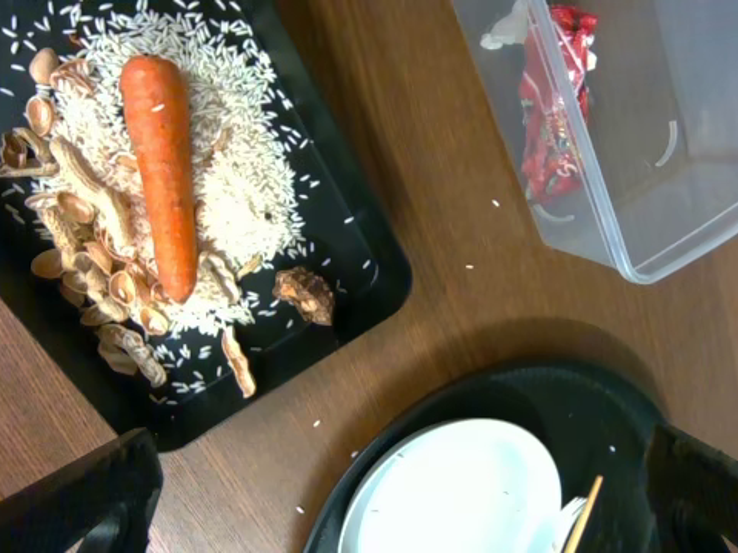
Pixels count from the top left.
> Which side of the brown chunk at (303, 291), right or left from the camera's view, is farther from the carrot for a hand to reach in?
right
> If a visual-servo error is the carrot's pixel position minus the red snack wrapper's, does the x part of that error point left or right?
left
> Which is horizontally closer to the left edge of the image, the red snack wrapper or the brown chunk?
the brown chunk
